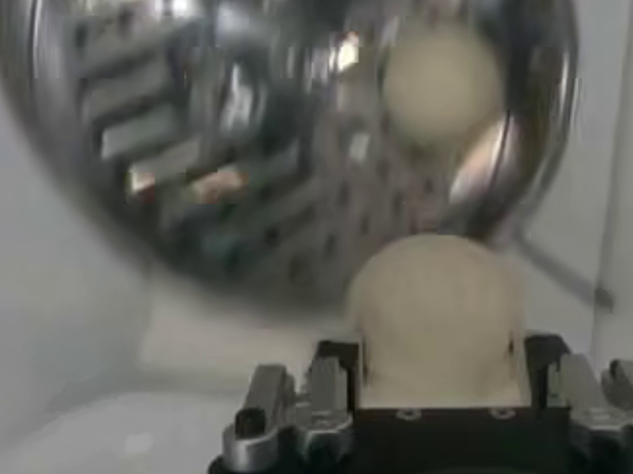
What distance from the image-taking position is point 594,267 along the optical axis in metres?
0.56

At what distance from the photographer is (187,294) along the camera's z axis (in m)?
0.50

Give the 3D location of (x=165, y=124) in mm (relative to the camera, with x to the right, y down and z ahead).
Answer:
(-82, -63, 371)

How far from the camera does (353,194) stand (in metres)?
0.40

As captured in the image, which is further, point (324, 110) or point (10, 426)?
point (10, 426)

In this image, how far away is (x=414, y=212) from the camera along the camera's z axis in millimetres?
407

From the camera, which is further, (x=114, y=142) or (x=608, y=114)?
(x=608, y=114)

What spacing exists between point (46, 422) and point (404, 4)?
36.6 centimetres

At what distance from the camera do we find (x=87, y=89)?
360 millimetres

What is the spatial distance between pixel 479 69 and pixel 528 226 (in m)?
0.23

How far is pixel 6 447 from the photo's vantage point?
1.534 ft

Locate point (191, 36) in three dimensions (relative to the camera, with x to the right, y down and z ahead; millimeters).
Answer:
(-70, -114, 374)

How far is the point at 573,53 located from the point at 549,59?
0.01 metres

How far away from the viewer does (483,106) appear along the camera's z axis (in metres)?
0.37

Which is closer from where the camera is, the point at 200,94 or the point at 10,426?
the point at 200,94

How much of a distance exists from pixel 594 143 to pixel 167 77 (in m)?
0.40

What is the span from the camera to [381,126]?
0.41 meters
